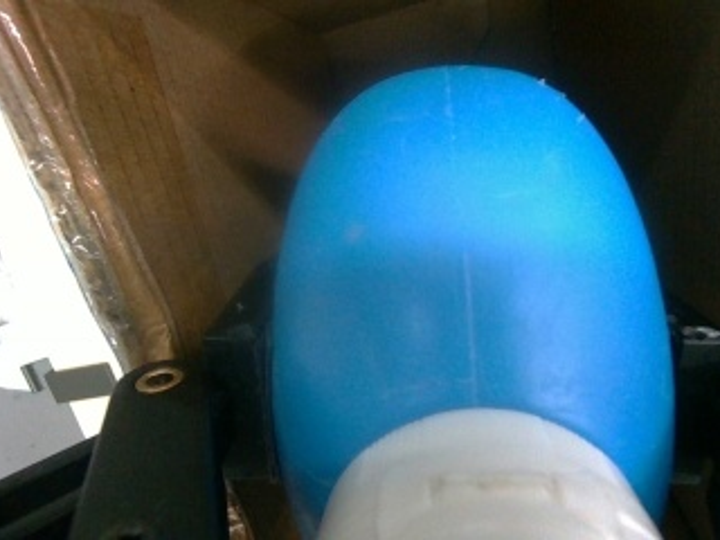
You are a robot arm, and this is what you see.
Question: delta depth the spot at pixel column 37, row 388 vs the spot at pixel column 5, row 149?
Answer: 7.5 centimeters

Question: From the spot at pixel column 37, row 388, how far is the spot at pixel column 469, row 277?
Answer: 35.7 centimeters

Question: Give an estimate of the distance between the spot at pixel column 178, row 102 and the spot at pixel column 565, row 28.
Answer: 13.8 centimeters

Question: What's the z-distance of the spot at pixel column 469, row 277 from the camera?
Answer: 6.5 centimeters

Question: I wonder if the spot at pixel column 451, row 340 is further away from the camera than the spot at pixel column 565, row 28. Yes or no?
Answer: no

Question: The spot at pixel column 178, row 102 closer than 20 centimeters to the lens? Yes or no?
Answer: yes

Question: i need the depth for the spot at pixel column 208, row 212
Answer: 8.4 centimeters

